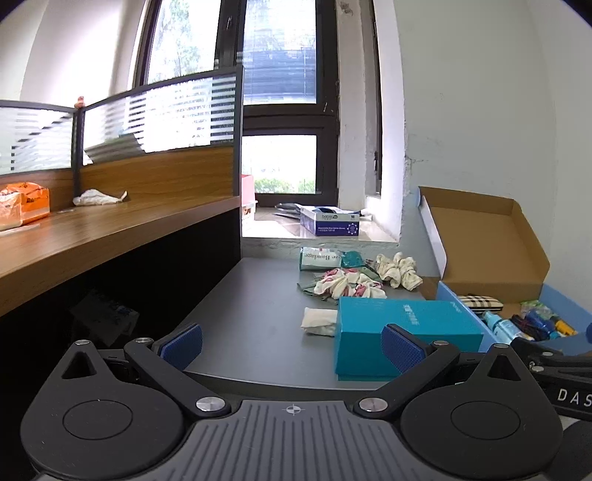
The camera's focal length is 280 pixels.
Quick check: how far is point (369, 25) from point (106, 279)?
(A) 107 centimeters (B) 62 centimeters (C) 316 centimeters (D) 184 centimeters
D
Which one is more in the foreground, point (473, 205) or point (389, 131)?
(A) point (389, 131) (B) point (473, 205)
B
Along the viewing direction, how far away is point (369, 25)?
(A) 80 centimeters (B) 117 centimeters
B
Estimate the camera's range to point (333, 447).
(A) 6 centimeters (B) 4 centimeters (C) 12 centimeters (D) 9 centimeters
B
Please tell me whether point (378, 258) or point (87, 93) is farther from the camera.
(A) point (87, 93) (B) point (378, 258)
A
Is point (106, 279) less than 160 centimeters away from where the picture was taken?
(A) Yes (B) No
A
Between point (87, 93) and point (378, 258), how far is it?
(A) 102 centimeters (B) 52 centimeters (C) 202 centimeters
C
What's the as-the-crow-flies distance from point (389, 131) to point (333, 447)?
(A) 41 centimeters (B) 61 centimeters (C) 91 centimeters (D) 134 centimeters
C
